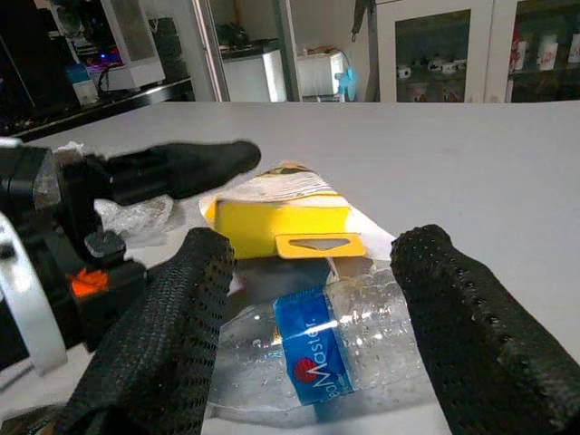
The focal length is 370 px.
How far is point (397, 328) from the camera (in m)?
0.16
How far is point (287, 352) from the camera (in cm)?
15.6
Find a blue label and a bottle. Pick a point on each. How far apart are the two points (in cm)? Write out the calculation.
Blue label: pixel (306, 325), depth ≈ 15.8 cm
Bottle: pixel (319, 344), depth ≈ 15.4 cm
Difference across the image ≈ 0.9 cm
Depth difference = 15.8 - 15.4 = 0.4 cm
Distance = √(difference across the image² + depth difference²) = √(0.9² + 0.4²) = 1.0 cm
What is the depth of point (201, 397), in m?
0.07
